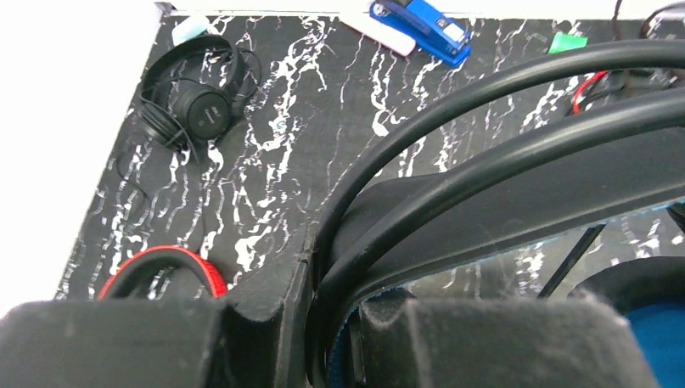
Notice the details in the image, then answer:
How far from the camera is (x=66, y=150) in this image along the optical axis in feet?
1.609

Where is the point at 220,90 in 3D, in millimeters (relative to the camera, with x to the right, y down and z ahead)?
(-157, -133, 466)

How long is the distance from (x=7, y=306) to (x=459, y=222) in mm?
585

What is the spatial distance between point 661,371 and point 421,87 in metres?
0.367

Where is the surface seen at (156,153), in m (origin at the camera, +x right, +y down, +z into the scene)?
(-0.264, -0.058, 0.511)

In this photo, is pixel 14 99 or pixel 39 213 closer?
pixel 14 99

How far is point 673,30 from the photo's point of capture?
16.48 inches

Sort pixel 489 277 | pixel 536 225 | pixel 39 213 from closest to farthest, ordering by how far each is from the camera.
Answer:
pixel 536 225 → pixel 489 277 → pixel 39 213

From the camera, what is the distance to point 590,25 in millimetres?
439

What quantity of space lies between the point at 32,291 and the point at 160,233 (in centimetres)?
18.7

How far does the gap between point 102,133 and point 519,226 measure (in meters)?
0.614

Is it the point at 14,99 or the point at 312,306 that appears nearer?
the point at 312,306

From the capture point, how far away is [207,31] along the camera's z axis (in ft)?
1.764

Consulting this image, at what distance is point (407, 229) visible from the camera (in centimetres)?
8.2

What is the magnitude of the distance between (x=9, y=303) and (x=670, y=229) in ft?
2.441

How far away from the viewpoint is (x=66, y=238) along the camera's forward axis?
496 millimetres

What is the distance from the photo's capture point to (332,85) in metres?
0.487

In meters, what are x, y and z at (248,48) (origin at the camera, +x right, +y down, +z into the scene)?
(-0.140, -0.214, 0.537)

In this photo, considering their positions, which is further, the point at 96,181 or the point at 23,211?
the point at 96,181

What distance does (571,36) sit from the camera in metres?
0.427

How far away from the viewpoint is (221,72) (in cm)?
52.9

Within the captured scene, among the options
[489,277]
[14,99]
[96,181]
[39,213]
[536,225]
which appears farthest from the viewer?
[96,181]

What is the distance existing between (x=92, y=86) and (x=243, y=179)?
27.9cm
